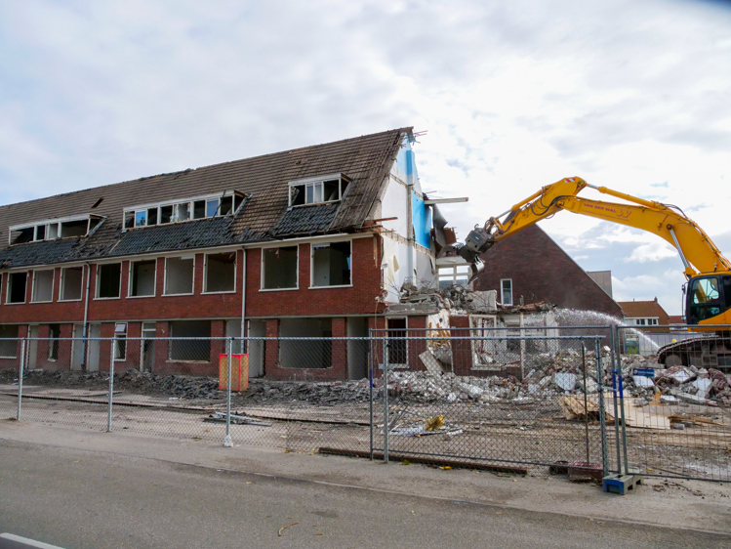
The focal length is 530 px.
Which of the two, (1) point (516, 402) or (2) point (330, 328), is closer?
(1) point (516, 402)

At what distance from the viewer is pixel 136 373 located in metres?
22.1

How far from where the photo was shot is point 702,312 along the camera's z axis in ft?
47.7

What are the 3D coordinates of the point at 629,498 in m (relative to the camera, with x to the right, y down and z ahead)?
(3.07, 2.60, 6.19)

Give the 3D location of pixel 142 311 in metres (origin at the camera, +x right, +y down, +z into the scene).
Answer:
(-10.45, 1.72, 24.99)

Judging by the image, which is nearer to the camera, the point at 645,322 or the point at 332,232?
the point at 332,232

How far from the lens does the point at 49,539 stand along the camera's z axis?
192 inches

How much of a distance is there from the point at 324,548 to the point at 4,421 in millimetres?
10737

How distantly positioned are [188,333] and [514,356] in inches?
712

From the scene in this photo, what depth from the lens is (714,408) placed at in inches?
303

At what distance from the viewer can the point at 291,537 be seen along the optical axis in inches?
199

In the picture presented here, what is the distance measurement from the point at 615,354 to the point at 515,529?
9.56ft

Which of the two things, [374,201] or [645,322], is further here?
[645,322]

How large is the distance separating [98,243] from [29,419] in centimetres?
1679

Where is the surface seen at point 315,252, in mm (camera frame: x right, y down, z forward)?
(-2239, -989, 23935)

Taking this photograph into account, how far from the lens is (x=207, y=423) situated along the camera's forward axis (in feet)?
39.4

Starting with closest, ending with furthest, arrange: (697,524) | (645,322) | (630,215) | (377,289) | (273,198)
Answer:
(697,524) < (630,215) < (377,289) < (273,198) < (645,322)

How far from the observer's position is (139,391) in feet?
61.6

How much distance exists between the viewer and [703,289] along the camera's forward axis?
48.0 feet

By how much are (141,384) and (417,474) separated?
15372mm

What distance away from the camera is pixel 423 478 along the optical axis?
23.6 feet

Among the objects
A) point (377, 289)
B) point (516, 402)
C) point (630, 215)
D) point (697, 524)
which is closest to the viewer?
point (697, 524)

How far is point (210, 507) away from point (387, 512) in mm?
1975
